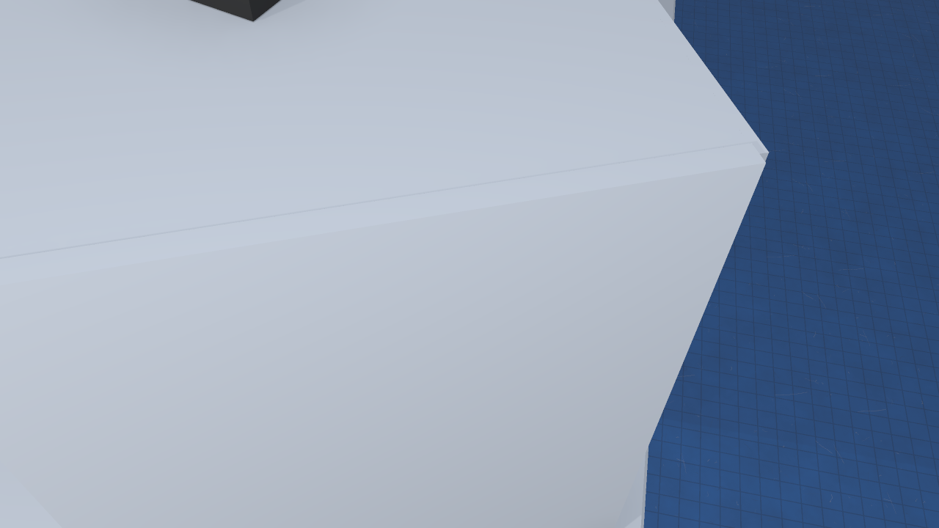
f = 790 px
In camera coordinates, point (62,321) has a depth of 20.9 cm.
Point (663,422) appears at a camera distance of 124.7 cm.
Point (818,97) has a depth from the camera of 179.9 cm.
